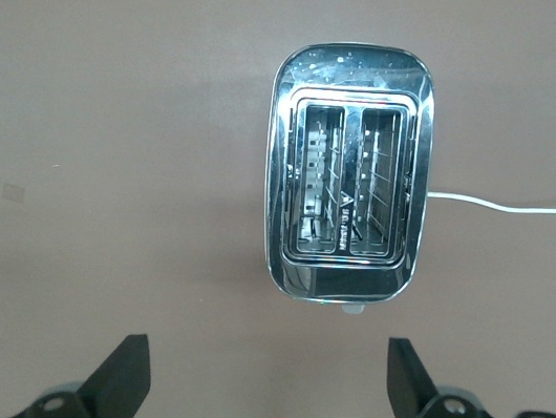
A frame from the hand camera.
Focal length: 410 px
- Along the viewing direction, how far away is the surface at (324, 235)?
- 41.4 centimeters
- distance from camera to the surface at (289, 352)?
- 61.6 centimeters
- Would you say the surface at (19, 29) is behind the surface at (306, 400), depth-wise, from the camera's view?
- nope
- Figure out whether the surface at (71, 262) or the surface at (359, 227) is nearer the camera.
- the surface at (359, 227)
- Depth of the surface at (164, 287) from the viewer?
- 60.5 centimeters
